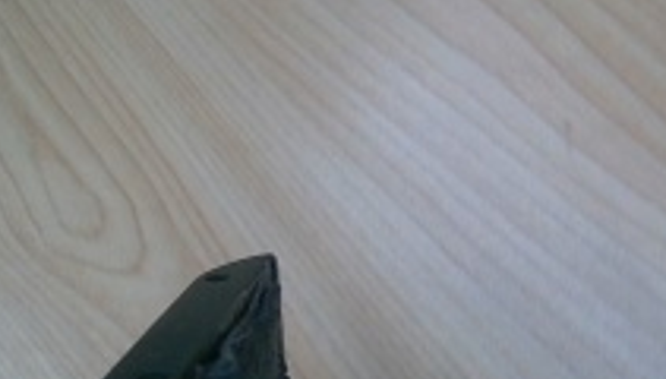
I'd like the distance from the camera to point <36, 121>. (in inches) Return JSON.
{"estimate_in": 7.4}
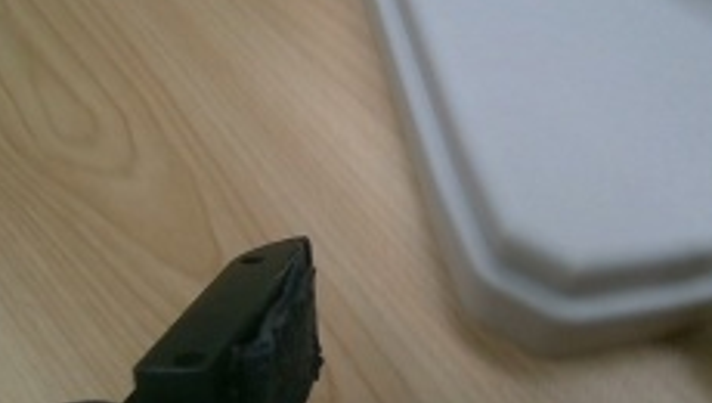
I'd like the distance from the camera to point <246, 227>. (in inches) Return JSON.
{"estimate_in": 6.4}
